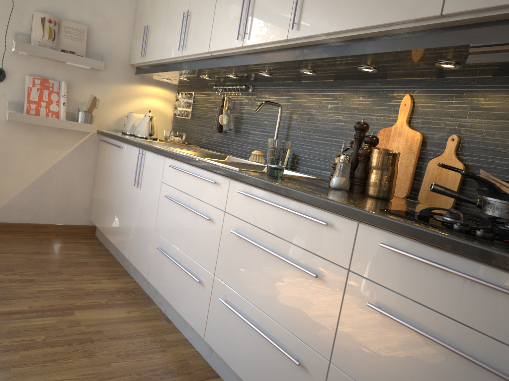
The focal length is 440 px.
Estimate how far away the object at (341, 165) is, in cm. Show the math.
Edge pixels: (344, 142), (340, 190)
Real size ≈ 18.6 cm
Size in pixels = √((344 − 340)² + (190 − 142)²) = 48 px
Distance = focal length × real size / size in pixels = 440 × 18.6 / 48 = 170.5 cm
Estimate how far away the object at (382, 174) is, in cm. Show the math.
Edge pixels: (368, 175), (396, 175)
Real size ≈ 10.2 cm
Size in pixels = 396 − 368 = 28 px
Distance = focal length × real size / size in pixels = 440 × 10.2 / 28 = 160.3 cm
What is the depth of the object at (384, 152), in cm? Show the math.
Edge pixels: (372, 150), (400, 153)
Real size ≈ 10.3 cm
Size in pixels = √((400 − 372)² + (153 − 150)²) = 28 px
Distance = focal length × real size / size in pixels = 440 × 10.3 / 28 = 161.9 cm
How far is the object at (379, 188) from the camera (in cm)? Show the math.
Edge pixels: (366, 187), (395, 187)
Real size ≈ 10.3 cm
Size in pixels = 395 − 366 = 29 px
Distance = focal length × real size / size in pixels = 440 × 10.3 / 29 = 156.3 cm
